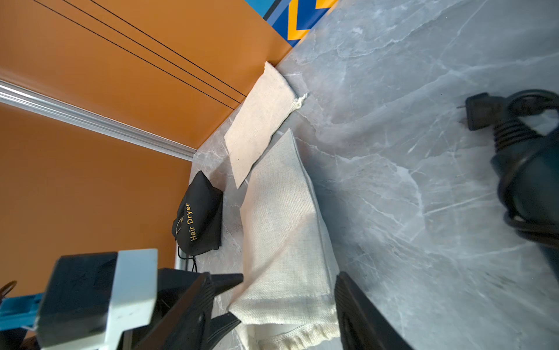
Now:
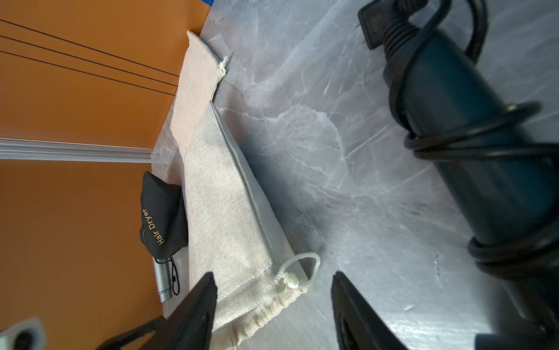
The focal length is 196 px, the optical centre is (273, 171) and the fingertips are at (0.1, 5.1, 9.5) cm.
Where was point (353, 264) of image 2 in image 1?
[418, 317]
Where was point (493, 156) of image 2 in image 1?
out of view
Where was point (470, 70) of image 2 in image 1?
out of view
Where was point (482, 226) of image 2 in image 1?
out of view
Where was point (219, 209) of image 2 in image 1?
[286, 225]
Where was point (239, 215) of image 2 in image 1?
[306, 234]
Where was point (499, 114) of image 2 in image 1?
out of view
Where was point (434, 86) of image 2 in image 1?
[552, 185]
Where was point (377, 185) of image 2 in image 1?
[457, 248]
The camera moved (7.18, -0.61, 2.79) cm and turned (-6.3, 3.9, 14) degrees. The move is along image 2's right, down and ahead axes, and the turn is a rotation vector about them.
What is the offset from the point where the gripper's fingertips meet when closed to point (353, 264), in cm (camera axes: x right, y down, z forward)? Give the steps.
Match in image 1: (418, 317)
Lens distortion: small
Without the rotation = (418, 317) rotated by (6.3, -3.9, -14) degrees = (415, 248)
Shift in x = 415 − 353 = 62 px
Pixels from centre = 415 − 273 = 142 px
Depth = (focal length × move right − pixels from centre × move ahead) ÷ shift = (196 × 7.18 − 142 × 2.79) ÷ 62 = (1407.28 − 396.18) ÷ 62 = 1011.1 ÷ 62 = 16.3 cm
Right of the camera ≈ 6.7 cm
Down from the camera ≈ 7.3 cm
From the fingertips = (right, down, depth) − fingertips = (6.7, 7.3, 16.3) − (0.1, 5.1, 9.5) = (6.6, 2.2, 6.8) cm
Between the fingers? no
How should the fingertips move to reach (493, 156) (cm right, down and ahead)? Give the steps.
Match in image 1: out of view, so can't triangulate
Estimated depth ≈ 7.6 cm
Right of the camera = (x − centre x) × depth ÷ focal length = (493 − 273) × 7.6 ÷ 196 = 8.5 cm
Down from the camera = (y − centre y) × depth ÷ focal length = (156 − 171) × 7.6 ÷ 196 = -0.6 cm
From the fingertips = (right, down, depth) − fingertips = (8.5, -0.6, 7.6) − (0.1, 5.1, 9.5) = (8.4, -5.7, -1.9) cm
Between the fingers? no
